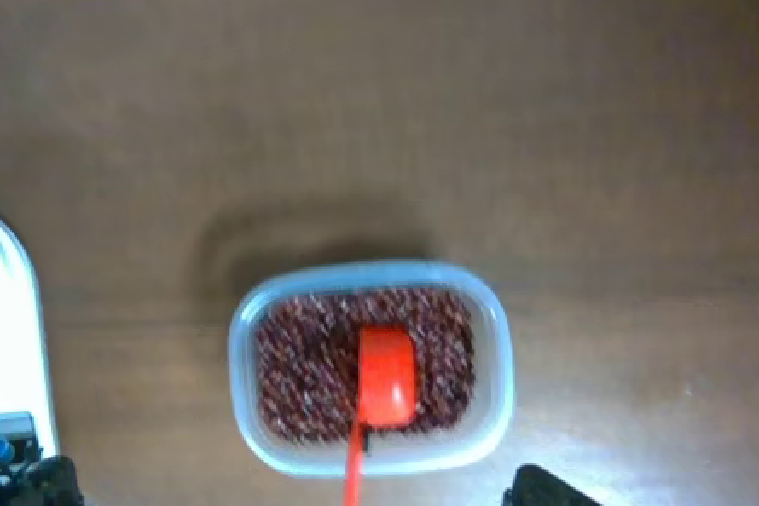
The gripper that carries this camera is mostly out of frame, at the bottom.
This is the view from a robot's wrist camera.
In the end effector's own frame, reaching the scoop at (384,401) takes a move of 0.05 metres right, 0.12 metres down and 0.19 metres forward.
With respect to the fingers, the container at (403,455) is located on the right.
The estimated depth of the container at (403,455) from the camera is 0.32 metres.
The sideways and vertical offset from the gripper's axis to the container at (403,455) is 0.06 metres right and 0.15 metres down.
